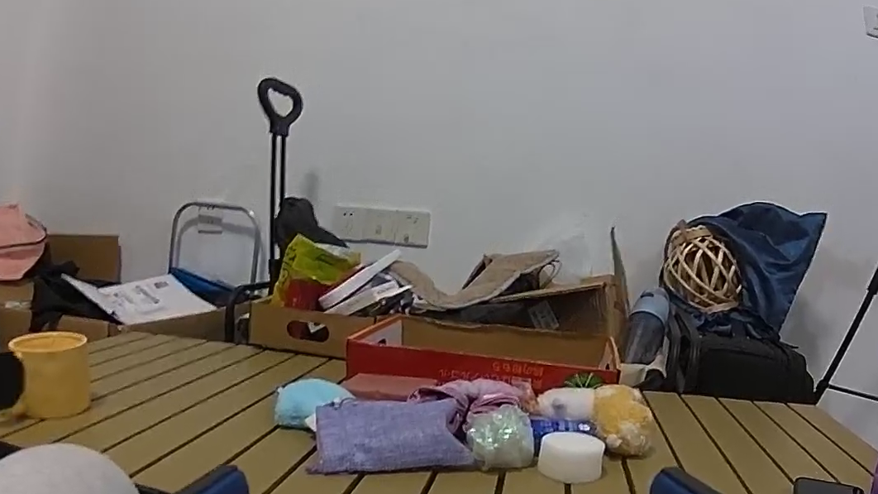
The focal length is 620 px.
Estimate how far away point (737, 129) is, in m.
1.34
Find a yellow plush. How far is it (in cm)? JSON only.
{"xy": [625, 422], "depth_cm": 59.7}
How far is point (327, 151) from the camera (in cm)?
155.0
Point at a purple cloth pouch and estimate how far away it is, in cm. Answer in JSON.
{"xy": [359, 437], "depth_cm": 53.9}
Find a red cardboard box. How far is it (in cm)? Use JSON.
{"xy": [446, 362], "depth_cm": 72.5}
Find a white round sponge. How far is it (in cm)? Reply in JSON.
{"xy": [570, 455], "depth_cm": 53.3}
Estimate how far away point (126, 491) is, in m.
0.35
